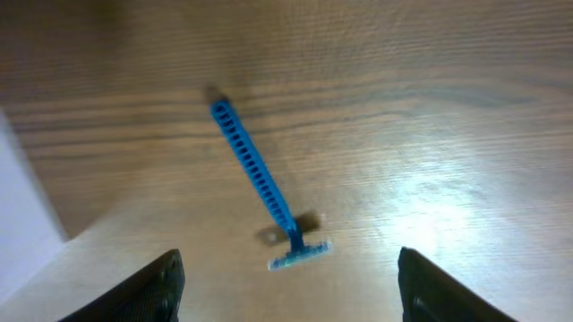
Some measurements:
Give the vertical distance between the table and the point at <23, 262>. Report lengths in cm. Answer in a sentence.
Its height is 3.3 centimetres.
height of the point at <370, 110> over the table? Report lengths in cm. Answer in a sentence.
Its height is 0.0 centimetres.
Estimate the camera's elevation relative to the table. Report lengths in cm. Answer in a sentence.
It's 16.4 centimetres up.
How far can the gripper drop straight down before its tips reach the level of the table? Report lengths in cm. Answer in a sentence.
The drop is 9.0 centimetres.
